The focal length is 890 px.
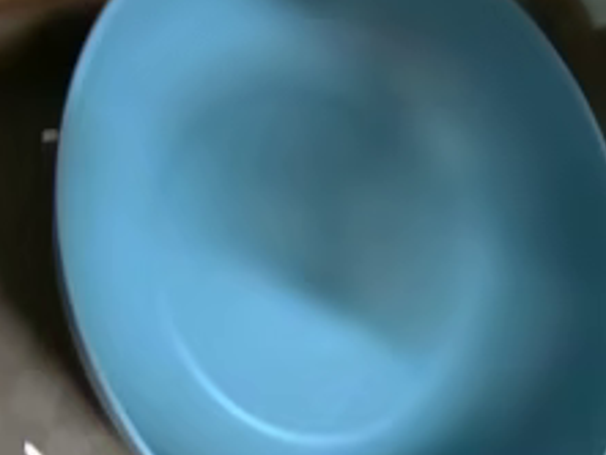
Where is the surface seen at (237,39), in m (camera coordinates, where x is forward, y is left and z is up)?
(0.288, 0.021, 0.060)

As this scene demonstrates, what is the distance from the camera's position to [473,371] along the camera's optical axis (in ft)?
1.018

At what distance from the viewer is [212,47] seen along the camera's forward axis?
0.283 meters

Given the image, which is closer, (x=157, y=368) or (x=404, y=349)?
(x=157, y=368)

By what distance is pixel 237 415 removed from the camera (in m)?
0.265

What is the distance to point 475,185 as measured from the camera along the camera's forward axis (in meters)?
0.327

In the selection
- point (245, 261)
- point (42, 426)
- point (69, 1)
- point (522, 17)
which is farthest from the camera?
point (522, 17)

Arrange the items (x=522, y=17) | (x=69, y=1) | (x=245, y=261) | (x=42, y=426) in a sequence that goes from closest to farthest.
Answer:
(x=42, y=426)
(x=69, y=1)
(x=245, y=261)
(x=522, y=17)

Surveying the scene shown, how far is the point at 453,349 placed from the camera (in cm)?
31.3

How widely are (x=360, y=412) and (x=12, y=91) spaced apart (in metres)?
0.145

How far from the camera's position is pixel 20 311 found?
0.238m

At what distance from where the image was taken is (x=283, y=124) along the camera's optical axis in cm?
30.0

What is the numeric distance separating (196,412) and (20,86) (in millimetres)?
105

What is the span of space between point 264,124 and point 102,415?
0.109 m

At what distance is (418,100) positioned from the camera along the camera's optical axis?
1.058ft

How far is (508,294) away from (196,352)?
0.121 metres

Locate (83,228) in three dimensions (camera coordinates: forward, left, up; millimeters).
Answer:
(238, 58, -1)

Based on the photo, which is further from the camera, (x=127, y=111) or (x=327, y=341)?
(x=327, y=341)

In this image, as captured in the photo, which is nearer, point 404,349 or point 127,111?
point 127,111

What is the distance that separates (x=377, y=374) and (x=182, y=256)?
7.8cm

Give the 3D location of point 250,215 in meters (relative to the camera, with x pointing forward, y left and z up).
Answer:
(0.285, 0.016, 0.004)

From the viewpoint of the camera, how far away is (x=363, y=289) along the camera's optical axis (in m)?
0.301

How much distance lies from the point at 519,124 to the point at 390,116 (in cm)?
4.6
